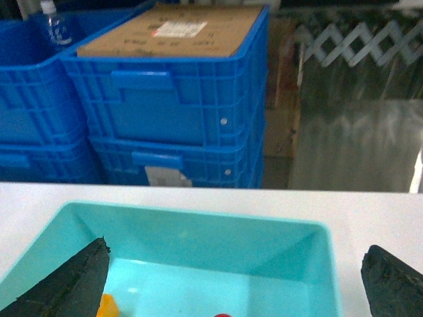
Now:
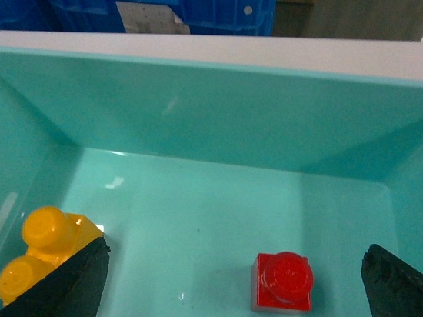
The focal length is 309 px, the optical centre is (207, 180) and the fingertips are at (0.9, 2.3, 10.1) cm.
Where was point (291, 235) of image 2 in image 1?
[239, 314]
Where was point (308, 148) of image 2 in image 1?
[247, 258]
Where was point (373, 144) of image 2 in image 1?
[284, 255]
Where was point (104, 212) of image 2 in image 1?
[123, 298]
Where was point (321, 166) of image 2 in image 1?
[260, 271]
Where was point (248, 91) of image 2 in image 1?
[207, 225]
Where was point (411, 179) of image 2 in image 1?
[314, 278]
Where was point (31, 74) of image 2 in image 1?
[95, 215]
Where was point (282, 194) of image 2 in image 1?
[237, 288]
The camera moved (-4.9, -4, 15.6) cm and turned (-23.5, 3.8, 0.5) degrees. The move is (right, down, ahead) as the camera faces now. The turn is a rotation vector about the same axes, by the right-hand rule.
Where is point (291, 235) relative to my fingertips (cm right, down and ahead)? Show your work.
In image 1: (239, 314)
Lens distortion: small
Corrected for the turn = (239, 314) rotated by (23.5, -3.8, -0.5) degrees = (217, 179)
Disparity in x = 217 - 291 = -74 px
Pixels from centre = 217 - 207 = 10 px
Depth = (focal length × move right - pixels from centre × move ahead) / disparity = (309 × (-4.9) - 10 × 15.6) / (-74) = (-1514.1 - 156) / (-74) = -1670.1 / (-74) = 22.6 cm
Right of the camera = (x - centre x) × depth / focal length = (291 - 207) × 22.6 / 309 = 6.1 cm
Down from the camera = (y - centre y) × depth / focal length = (235 - 180) × 22.6 / 309 = 4.0 cm
From the fingertips = (right, down, depth) - fingertips = (6.1, 4.0, 22.6) - (0.9, 2.3, 10.1) = (5.2, 1.7, 12.5) cm
Between the fingers? no
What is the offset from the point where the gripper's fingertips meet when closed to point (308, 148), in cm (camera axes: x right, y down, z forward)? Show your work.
In image 1: (247, 258)
Lens distortion: small
Corrected for the turn = (247, 258) rotated by (23.5, -3.8, -0.5) degrees = (226, 129)
Disparity in x = 226 - 308 = -82 px
Pixels from centre = 226 - 207 = 19 px
Depth = (focal length × move right - pixels from centre × move ahead) / disparity = (309 × (-4.9) - 19 × 15.6) / (-82) = (-1514.1 - 296.4) / (-82) = -1810.5 / (-82) = 22.1 cm
Right of the camera = (x - centre x) × depth / focal length = (308 - 207) × 22.1 / 309 = 7.2 cm
Down from the camera = (y - centre y) × depth / focal length = (148 - 180) × 22.1 / 309 = -2.3 cm
From the fingertips = (right, down, depth) - fingertips = (7.2, -2.3, 22.1) - (0.9, 2.3, 10.1) = (6.3, -4.6, 12.0) cm
Between the fingers? no
